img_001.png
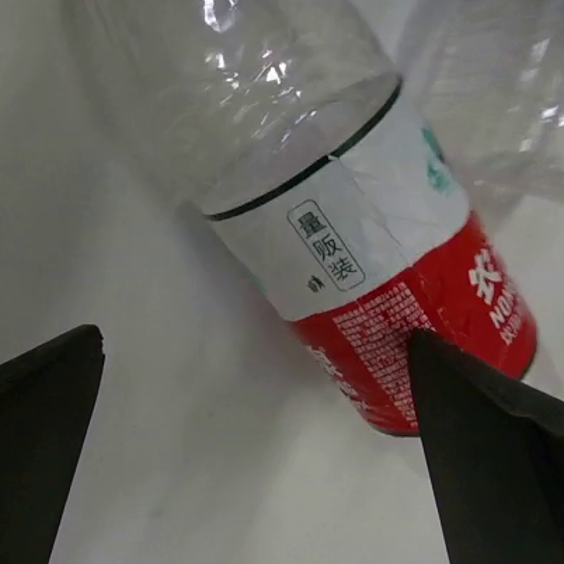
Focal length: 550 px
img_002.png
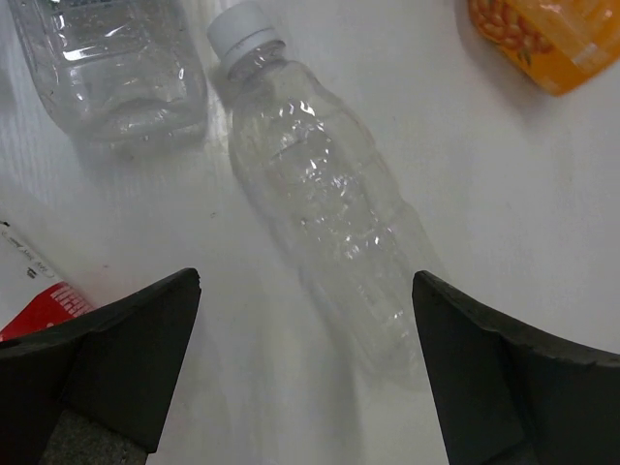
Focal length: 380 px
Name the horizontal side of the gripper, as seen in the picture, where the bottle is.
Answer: Left
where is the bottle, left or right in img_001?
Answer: Right
